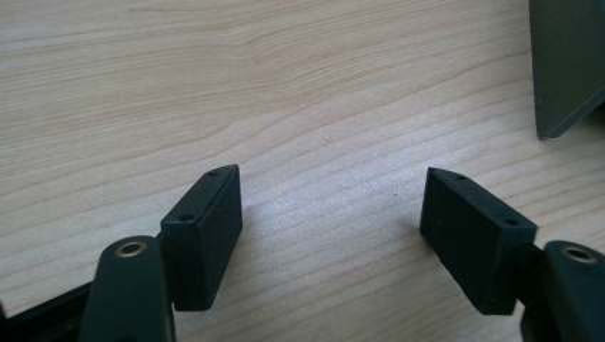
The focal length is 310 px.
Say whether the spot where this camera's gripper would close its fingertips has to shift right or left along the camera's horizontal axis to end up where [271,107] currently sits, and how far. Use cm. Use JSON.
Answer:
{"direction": "left", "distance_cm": 2.3}

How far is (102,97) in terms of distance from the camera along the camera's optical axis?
136 millimetres

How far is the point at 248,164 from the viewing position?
12.2 cm

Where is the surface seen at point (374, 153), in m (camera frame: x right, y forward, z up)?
(0.029, 0.126, 0.007)

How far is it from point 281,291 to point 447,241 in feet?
0.172

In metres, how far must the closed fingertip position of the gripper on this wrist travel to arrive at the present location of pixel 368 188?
0.016

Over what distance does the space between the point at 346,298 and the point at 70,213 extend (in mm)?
101

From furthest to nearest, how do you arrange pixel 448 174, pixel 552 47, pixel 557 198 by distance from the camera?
pixel 552 47
pixel 557 198
pixel 448 174

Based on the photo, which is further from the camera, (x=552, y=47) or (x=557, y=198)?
(x=552, y=47)

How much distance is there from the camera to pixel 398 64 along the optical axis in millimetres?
151

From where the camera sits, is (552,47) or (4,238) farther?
(552,47)

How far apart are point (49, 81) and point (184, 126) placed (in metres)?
0.071

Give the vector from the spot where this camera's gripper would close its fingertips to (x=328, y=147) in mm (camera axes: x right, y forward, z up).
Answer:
(1, 13, 17)

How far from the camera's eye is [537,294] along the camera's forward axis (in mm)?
60

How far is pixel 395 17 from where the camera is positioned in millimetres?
169

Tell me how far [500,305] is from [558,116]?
0.096 meters

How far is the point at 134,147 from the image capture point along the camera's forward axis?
124 millimetres

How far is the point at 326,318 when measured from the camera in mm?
96

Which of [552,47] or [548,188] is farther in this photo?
[552,47]

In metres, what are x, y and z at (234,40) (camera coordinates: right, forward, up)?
(-0.035, 0.157, 0.067)

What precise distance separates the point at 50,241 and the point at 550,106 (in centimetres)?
20.0

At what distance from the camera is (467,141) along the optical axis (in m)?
0.130

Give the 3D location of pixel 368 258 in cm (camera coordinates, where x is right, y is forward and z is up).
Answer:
(2.2, 10.5, -3.0)

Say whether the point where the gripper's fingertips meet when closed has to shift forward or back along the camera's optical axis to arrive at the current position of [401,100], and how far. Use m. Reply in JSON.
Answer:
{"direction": "forward", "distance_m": 0.027}

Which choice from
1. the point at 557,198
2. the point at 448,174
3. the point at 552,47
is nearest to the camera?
the point at 448,174

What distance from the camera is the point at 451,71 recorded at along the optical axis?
0.492 ft
